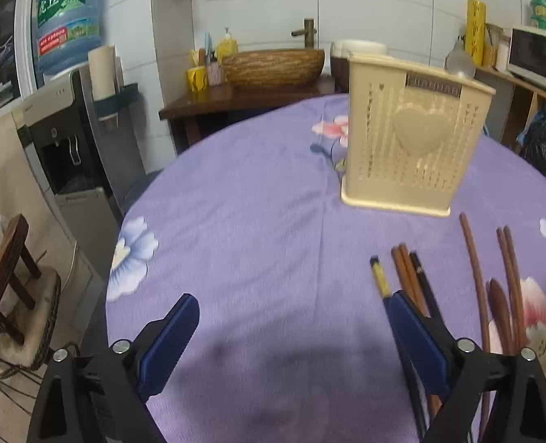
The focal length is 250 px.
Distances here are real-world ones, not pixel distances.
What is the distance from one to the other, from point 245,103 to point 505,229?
2.467 ft

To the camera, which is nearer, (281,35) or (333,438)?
(333,438)

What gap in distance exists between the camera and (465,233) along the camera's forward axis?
0.698 ft

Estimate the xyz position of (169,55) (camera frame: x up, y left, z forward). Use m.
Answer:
(0.643, 0.416, 0.759)

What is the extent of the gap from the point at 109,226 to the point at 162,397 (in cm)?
85.9

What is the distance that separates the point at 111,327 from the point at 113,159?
774 millimetres

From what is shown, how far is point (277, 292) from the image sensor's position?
190 mm

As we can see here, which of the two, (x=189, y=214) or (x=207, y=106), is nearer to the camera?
(x=189, y=214)

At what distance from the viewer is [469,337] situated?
134 mm

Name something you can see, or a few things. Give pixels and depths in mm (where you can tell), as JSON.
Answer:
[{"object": "cream plastic utensil holder", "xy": [409, 134], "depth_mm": 192}, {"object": "water dispenser", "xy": [68, 113]}, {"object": "brown wooden spoon", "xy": [500, 310], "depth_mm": 134}, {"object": "stool", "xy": [3, 272]}, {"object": "purple flowered tablecloth", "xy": [252, 236], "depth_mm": 238}, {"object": "woven basin", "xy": [273, 67], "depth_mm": 684}]

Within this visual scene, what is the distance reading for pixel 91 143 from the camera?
618 mm

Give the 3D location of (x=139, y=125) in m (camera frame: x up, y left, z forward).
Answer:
(0.376, 0.536, 0.841)

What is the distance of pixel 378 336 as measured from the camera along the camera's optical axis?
0.501 ft

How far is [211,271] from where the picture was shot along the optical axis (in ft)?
0.686

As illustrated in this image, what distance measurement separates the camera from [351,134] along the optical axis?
8.44 inches

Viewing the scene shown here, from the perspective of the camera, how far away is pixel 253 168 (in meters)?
0.334

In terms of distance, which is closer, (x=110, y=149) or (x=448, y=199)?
(x=448, y=199)

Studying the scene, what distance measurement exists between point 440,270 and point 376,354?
10.3 centimetres
